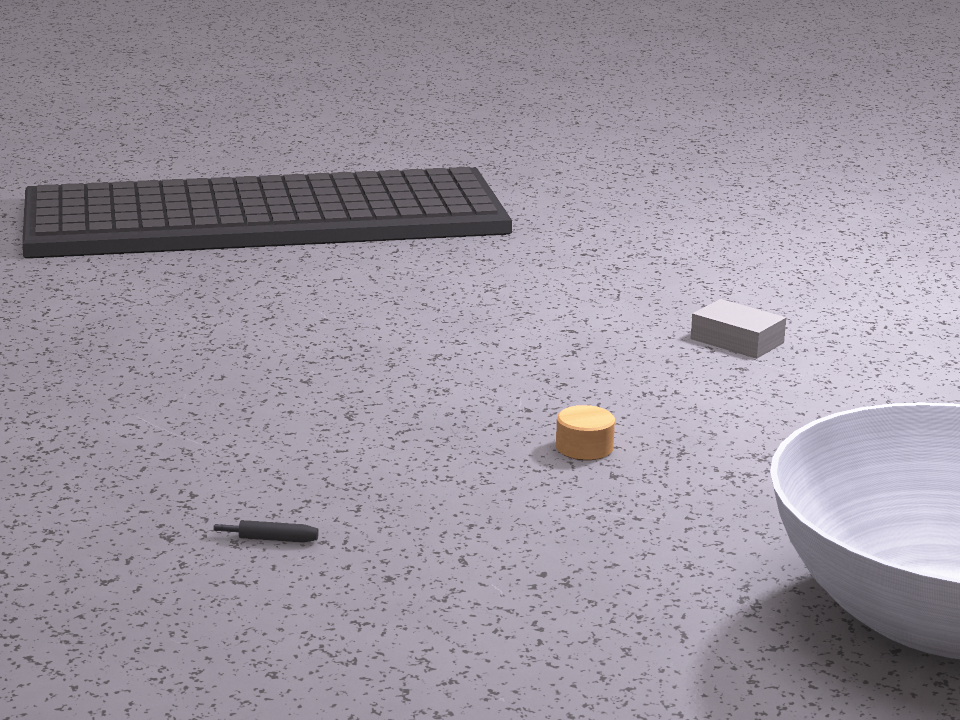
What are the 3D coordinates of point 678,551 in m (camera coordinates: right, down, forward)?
(0.102, 0.099, 0.964)

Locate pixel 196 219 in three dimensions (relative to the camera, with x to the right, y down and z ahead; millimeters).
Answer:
(-208, -103, 1377)

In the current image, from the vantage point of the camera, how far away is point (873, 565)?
2.691 ft

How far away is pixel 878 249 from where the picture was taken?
139.7cm

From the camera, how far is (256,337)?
1.216m

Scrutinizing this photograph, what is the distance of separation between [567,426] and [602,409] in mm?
30

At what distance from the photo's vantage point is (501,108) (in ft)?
5.689

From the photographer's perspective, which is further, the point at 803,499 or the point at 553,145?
the point at 553,145

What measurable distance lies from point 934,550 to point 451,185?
0.614 meters

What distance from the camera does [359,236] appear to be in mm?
1385

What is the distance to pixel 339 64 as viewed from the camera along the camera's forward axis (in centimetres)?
187.2

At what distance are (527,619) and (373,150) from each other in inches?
30.53

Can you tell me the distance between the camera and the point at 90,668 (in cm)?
85.3

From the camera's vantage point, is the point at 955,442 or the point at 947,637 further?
the point at 955,442

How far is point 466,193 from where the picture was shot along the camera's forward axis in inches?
56.92

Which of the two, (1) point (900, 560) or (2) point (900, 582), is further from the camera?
(1) point (900, 560)

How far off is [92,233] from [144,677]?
57.3 centimetres

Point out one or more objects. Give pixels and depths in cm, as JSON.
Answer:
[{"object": "cylinder", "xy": [585, 432], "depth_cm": 105.1}, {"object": "keyboard", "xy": [259, 211], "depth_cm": 139.7}]
